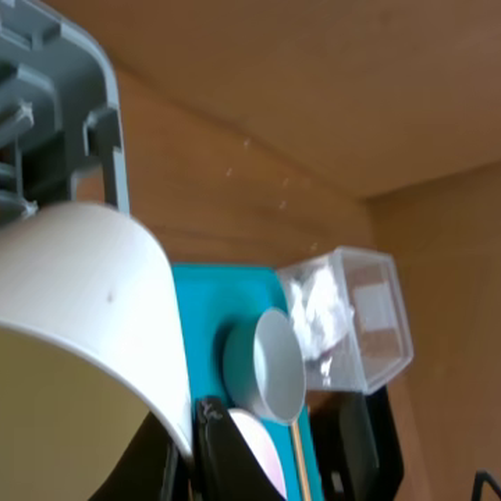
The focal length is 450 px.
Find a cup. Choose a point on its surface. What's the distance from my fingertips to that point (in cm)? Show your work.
Where the fingertips would meet: at (184, 411), depth ≈ 9.5 cm
Cup: at (248, 363), depth ≈ 45.3 cm
Forward = object depth − fingertip depth = 45.3 − 9.5 = 35.8 cm
Right of the fingertips ≈ 6.1 cm
Down from the fingertips ≈ 7.9 cm
Distance = √(forward² + right² + down²) = √(35.8² + 6.1² + 7.9²) = 37.2 cm
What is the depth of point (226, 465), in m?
0.063
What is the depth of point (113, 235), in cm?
11.1
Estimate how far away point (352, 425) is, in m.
0.756
